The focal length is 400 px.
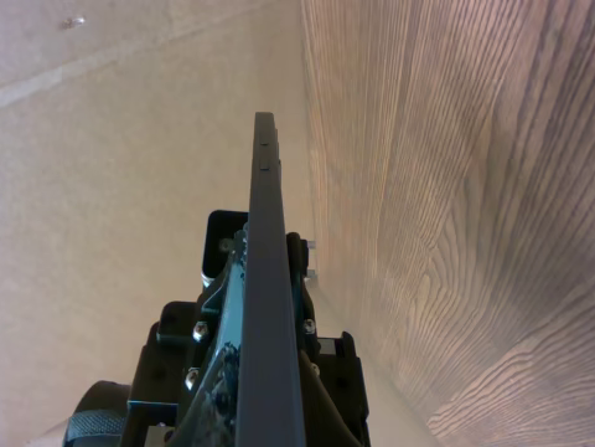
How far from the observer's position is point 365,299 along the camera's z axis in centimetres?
75.7

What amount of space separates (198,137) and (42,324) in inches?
14.67

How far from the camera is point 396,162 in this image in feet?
1.449

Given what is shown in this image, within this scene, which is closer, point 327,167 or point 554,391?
point 554,391

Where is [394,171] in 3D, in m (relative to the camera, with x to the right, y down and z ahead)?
(0.107, -0.057, 0.451)

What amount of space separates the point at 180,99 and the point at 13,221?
233 millimetres

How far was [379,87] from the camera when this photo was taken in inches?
15.70

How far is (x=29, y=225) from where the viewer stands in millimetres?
449

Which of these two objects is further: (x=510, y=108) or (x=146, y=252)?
(x=146, y=252)

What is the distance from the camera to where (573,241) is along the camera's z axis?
11.80 inches

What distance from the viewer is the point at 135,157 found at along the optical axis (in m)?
0.466

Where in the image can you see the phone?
(269, 273)

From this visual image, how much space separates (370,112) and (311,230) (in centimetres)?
38.7

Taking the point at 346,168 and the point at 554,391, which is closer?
the point at 554,391

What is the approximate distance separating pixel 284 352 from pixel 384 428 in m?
0.900

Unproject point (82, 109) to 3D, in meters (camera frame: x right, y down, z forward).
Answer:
(-0.218, -0.115, 0.394)

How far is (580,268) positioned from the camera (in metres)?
0.307

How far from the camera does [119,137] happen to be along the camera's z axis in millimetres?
437
